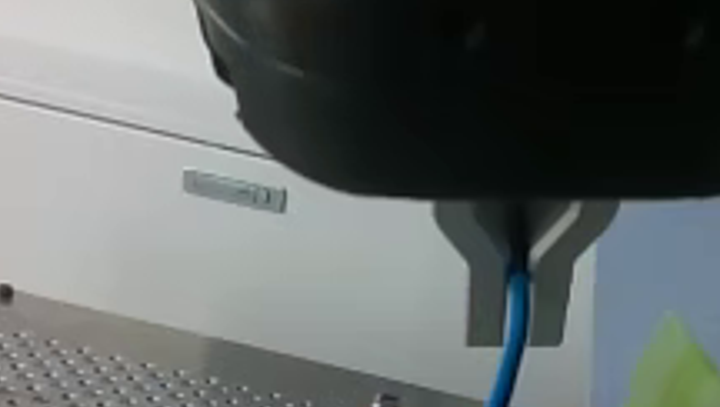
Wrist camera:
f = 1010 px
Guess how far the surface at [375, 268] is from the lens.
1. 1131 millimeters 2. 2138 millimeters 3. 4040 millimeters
1
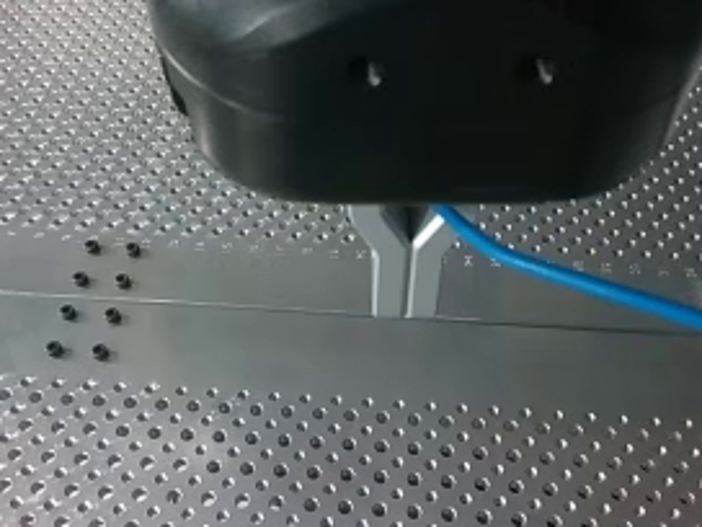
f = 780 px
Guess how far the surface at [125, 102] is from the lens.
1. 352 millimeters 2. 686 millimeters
2
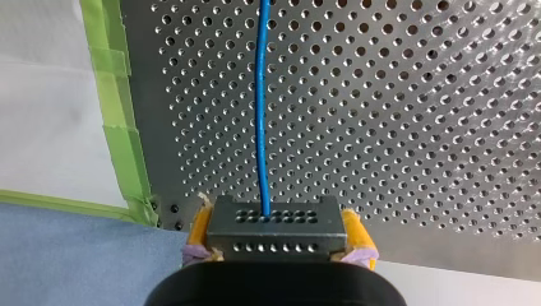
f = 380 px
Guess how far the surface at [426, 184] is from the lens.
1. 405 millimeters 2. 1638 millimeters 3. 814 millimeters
1
